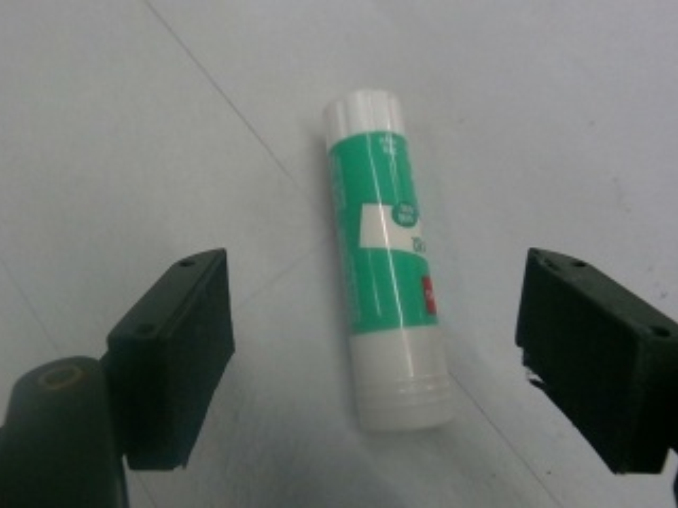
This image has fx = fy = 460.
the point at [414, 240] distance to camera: 0.127m
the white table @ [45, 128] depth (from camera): 0.157m
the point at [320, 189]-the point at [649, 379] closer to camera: The point at [649, 379]
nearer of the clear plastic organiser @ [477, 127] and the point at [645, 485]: Clear plastic organiser not visible
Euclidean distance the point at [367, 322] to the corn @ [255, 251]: No corn in this image
